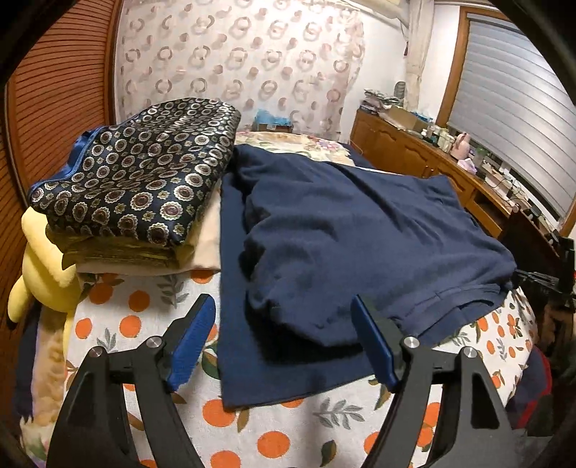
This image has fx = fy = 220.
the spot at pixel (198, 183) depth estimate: 155 millimetres
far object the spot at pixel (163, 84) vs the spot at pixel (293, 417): the spot at pixel (163, 84)
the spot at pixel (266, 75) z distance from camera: 1517 millimetres
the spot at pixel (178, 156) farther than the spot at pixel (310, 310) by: 32 millimetres
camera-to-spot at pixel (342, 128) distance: 2005 millimetres
